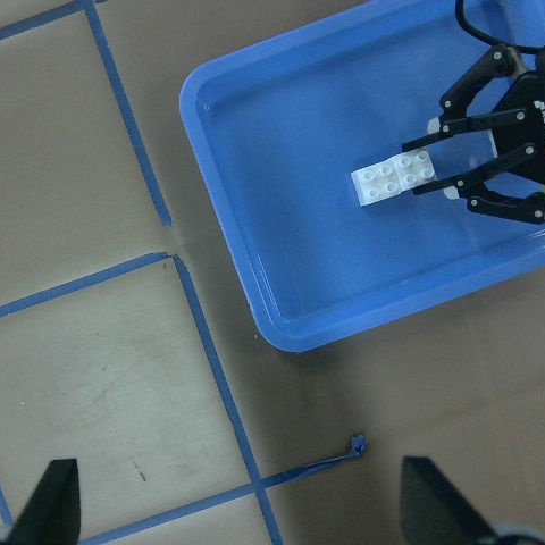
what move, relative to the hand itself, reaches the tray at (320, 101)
Right: 9.4cm / up: 17.9cm / forward: 34.6cm.
